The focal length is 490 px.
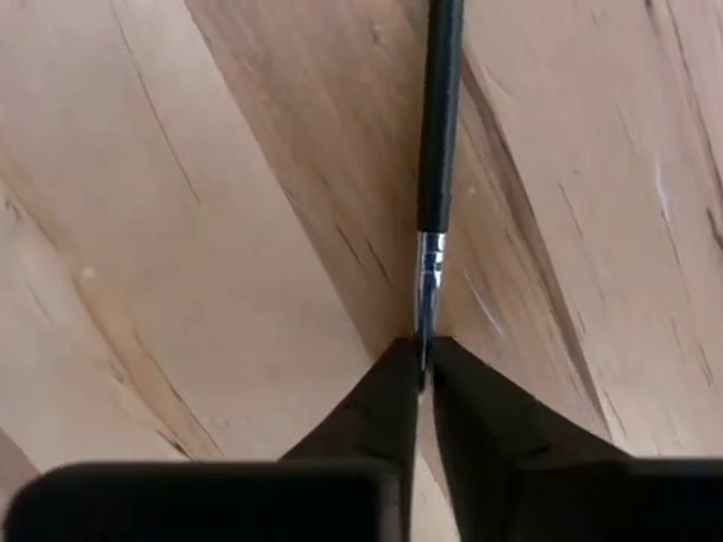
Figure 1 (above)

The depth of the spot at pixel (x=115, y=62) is 8.3 centimetres.
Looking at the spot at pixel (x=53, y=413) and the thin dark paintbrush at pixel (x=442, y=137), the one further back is the spot at pixel (x=53, y=413).
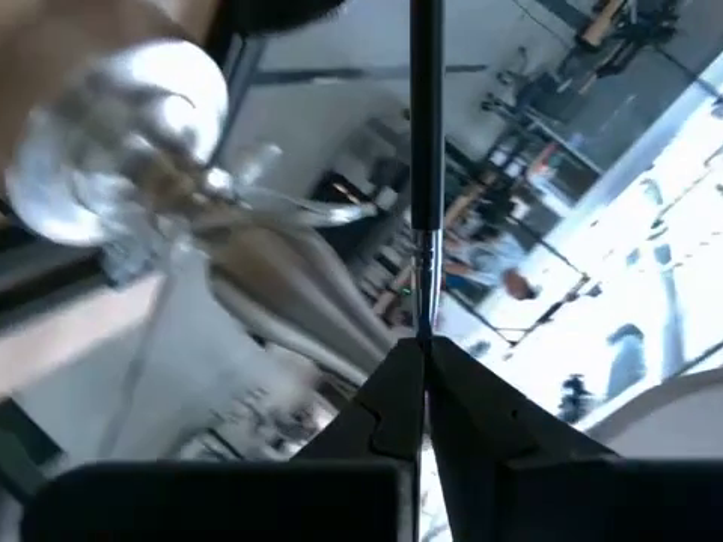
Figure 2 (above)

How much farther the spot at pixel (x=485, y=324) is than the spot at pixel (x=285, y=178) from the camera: 65.1 centimetres.
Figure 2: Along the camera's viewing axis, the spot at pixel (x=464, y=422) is 7.1 centimetres out.
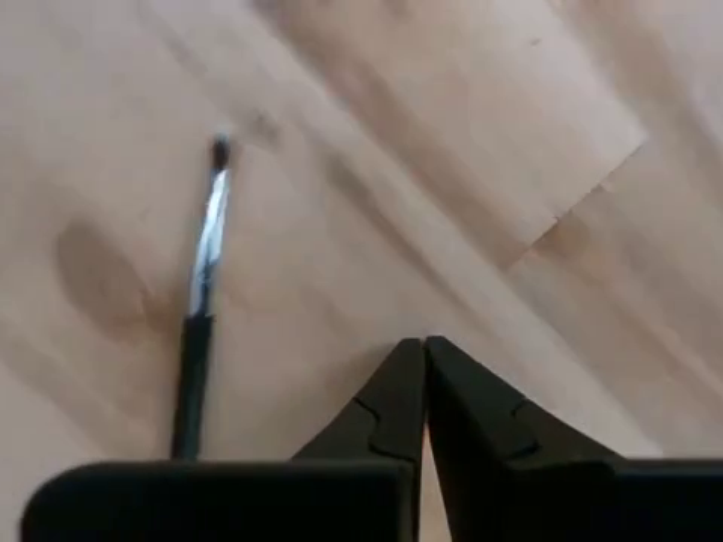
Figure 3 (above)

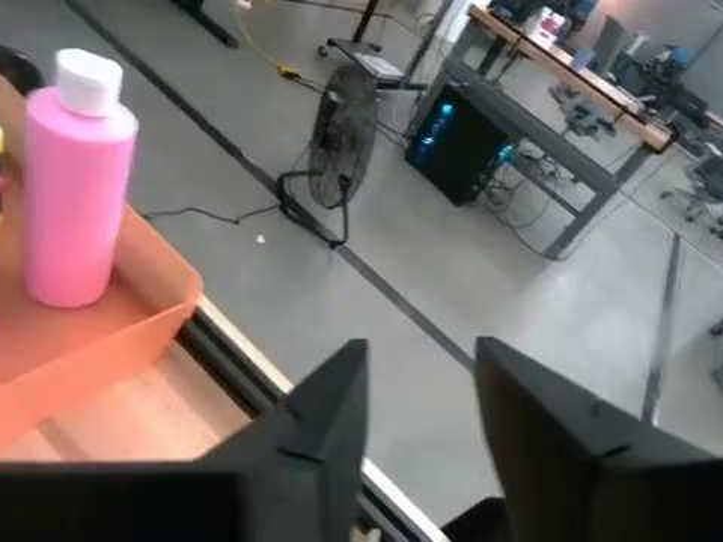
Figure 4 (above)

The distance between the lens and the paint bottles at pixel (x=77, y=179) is 26.0 centimetres.
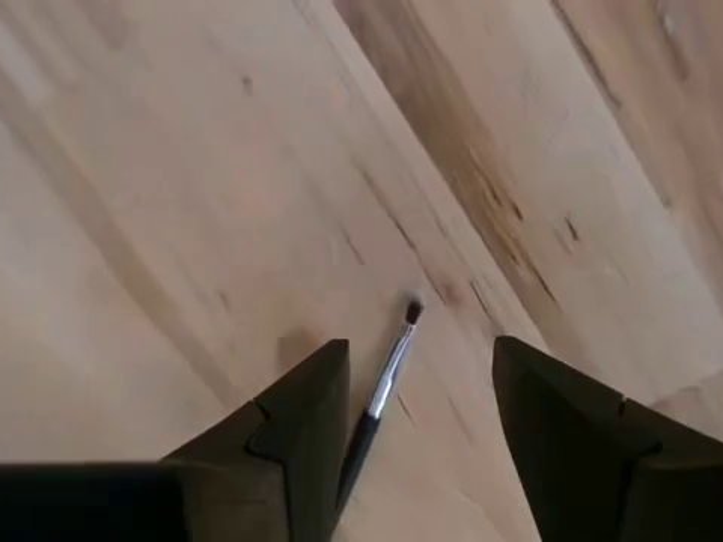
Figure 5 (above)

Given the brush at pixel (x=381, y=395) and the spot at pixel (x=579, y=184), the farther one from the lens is the brush at pixel (x=381, y=395).
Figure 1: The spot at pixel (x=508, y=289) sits 9.7 centimetres from the camera.
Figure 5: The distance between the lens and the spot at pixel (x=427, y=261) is 13.8 centimetres.
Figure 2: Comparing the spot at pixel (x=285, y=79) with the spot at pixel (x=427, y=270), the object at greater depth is the spot at pixel (x=285, y=79).
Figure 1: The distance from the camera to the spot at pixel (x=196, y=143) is 8.8 centimetres.
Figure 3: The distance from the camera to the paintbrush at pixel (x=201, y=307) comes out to 10.8 centimetres.
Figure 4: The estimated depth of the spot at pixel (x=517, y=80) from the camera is 351.9 centimetres.
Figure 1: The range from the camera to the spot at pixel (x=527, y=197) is 9.0 centimetres.
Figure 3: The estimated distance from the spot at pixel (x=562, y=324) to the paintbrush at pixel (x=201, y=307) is 8.0 centimetres.
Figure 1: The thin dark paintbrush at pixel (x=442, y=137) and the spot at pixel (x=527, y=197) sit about 2.1 centimetres from each other.
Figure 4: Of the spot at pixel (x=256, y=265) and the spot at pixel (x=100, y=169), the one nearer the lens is the spot at pixel (x=100, y=169).
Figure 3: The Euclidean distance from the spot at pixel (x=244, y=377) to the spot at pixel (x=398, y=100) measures 6.9 centimetres.
